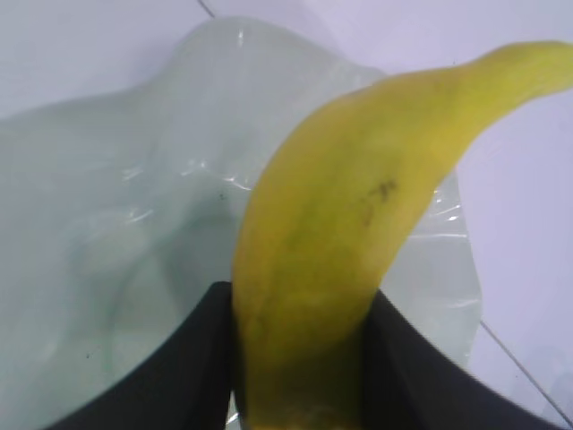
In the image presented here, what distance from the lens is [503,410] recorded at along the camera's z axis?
66mm

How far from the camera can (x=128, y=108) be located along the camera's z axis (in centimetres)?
15.2

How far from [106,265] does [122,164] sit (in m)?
0.035

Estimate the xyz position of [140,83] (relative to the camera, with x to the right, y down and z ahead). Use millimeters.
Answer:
(-51, -41, 155)

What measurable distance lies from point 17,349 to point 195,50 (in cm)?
11.7

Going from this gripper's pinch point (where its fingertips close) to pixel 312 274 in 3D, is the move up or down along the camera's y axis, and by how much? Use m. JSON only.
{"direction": "up", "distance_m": 0.017}

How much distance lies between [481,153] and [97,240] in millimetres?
258

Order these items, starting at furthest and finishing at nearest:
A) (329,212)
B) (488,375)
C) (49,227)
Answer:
(488,375)
(49,227)
(329,212)

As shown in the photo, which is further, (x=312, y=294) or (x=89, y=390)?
(x=89, y=390)

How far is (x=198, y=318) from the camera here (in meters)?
0.097

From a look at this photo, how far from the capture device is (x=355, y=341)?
9.7 cm

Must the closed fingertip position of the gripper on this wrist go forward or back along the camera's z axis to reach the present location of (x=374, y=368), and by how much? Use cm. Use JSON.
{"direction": "back", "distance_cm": 2.5}

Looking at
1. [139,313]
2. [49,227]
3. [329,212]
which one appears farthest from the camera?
[139,313]

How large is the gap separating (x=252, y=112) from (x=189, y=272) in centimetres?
6.8

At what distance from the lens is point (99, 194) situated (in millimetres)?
149

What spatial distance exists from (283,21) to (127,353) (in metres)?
0.149

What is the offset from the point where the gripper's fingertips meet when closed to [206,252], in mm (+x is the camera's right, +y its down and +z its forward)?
(-34, -12, 51)

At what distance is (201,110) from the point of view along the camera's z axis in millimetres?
166

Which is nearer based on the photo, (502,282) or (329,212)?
(329,212)

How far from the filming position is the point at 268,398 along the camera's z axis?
9.2 centimetres

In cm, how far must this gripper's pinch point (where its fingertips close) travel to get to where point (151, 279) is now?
6.7

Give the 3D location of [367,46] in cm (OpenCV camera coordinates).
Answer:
(4.2, -7.9, 22.7)

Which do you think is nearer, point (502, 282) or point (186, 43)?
point (186, 43)

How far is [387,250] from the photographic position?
0.304ft

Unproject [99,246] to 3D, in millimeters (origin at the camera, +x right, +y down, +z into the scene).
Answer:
(-64, 16, 151)

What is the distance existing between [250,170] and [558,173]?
0.324 metres

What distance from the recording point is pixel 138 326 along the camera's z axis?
0.163 metres
